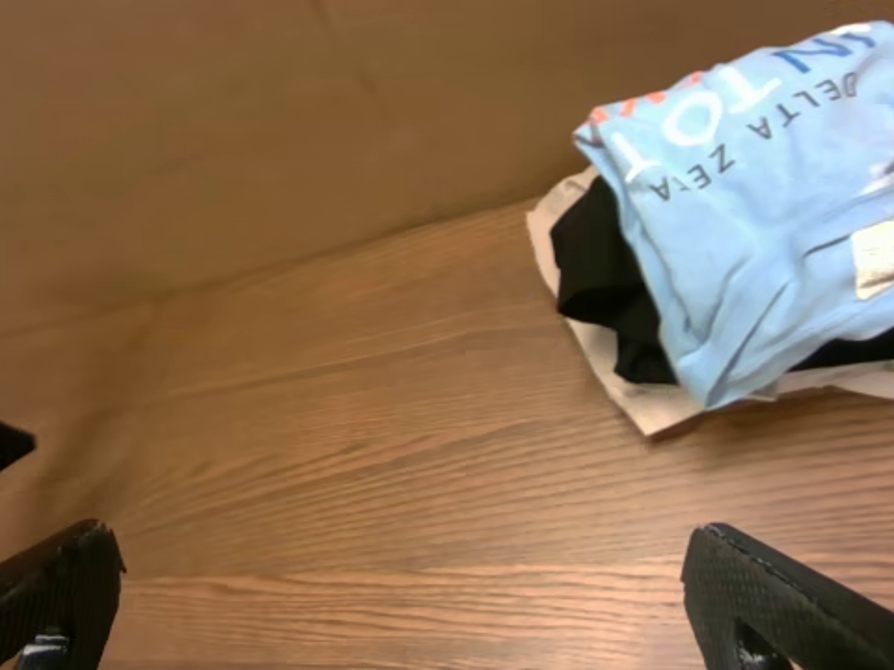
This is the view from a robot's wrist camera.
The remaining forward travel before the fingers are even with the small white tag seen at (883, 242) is twenty-four centimetres.
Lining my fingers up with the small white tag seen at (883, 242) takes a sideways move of twenty-six centimetres to the right.
